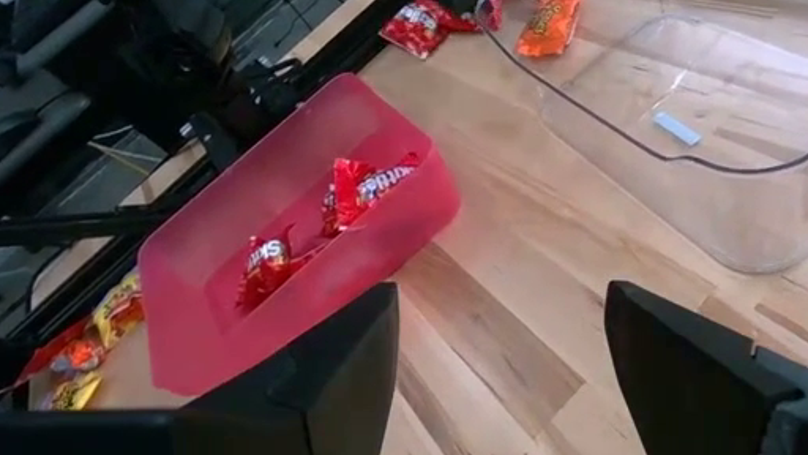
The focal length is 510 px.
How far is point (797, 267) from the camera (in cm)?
27.2
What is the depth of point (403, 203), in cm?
36.5
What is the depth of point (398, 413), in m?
0.328
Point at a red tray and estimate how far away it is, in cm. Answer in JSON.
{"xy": [204, 263], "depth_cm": 49.3}
